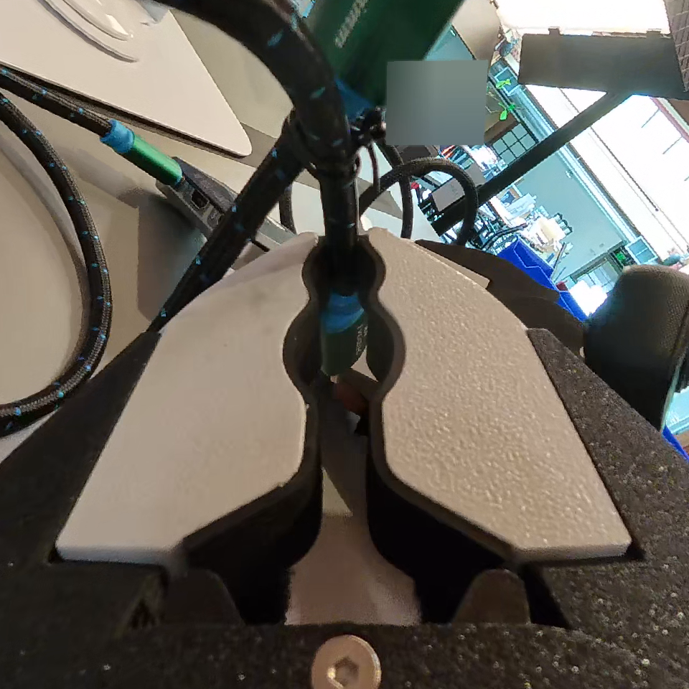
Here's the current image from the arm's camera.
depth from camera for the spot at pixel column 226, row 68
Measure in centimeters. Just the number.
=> 45.4
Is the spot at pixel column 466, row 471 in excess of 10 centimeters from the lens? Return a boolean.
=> false
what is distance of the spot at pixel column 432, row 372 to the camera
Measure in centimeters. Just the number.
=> 8.7
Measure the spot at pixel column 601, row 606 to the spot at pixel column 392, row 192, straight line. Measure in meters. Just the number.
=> 0.671
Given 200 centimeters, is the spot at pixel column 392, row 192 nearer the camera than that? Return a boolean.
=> true
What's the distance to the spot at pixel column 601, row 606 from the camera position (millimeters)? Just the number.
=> 61
